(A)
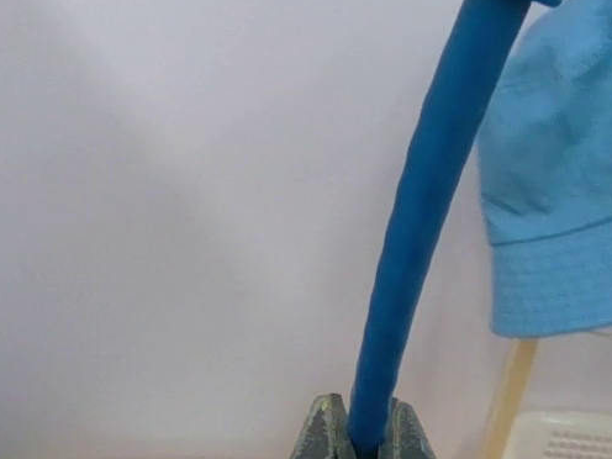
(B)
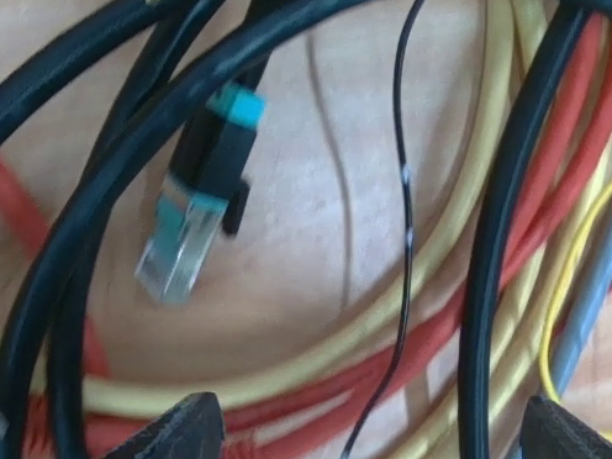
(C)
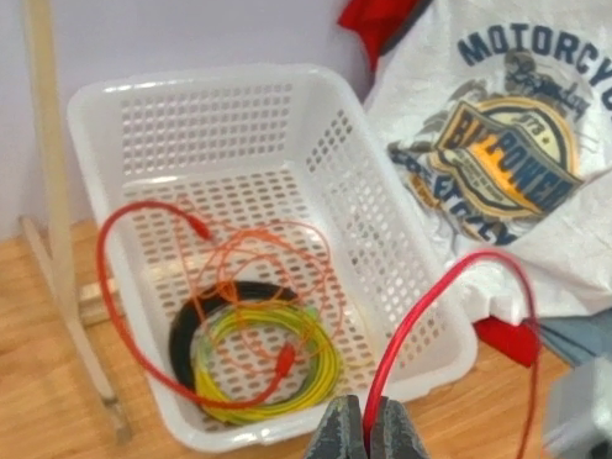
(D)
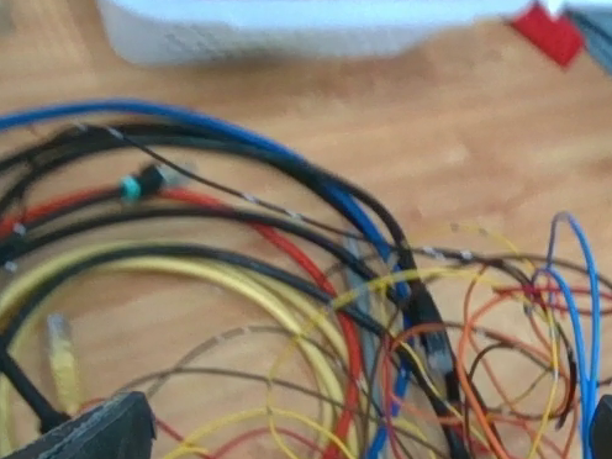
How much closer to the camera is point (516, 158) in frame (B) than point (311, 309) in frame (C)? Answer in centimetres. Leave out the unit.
56.3

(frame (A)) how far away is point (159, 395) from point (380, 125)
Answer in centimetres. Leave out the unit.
33.7

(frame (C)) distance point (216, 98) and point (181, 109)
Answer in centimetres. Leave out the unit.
3.4

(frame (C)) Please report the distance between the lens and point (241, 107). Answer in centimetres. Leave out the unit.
79.0

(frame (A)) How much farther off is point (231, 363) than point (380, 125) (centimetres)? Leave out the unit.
13.1

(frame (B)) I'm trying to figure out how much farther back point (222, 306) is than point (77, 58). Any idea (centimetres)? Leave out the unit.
3.1

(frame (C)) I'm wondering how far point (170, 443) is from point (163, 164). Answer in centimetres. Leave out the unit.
27.4

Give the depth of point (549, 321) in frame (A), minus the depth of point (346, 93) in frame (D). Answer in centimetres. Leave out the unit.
-10.9

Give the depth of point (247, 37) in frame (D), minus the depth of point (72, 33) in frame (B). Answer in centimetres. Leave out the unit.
30.2

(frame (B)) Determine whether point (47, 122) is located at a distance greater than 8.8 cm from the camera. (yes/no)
yes

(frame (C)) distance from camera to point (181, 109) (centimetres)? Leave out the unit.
76.3

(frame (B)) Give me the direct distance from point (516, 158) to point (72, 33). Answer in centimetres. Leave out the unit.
9.3

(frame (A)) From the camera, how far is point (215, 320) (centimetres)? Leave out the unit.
70.0

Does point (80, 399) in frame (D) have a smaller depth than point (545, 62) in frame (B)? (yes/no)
no

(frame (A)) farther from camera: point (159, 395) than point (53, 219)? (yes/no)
yes

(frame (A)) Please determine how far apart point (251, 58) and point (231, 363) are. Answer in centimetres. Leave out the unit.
28.5

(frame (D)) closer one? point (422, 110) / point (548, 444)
point (548, 444)

